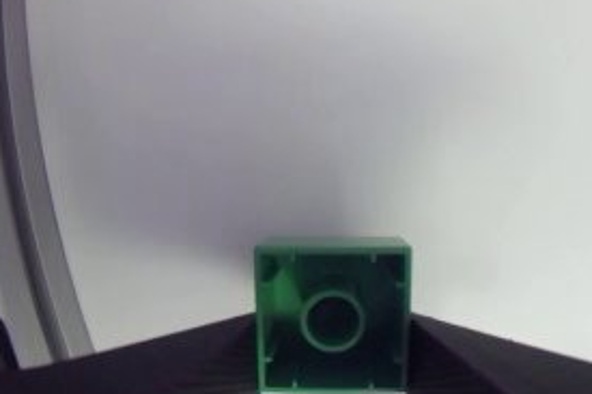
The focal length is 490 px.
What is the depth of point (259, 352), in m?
0.096
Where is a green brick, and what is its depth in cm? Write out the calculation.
Location: (343, 313)
Opposite edges: (332, 240), (332, 390)
Apparent span = 390 - 240 = 150 px
Physical span ~ 3.3 cm
Depth = focal length * physical span / apparent span = 490 * 3.3 / 150 = 10.8 cm
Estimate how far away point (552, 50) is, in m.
0.138
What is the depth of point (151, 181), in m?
0.139
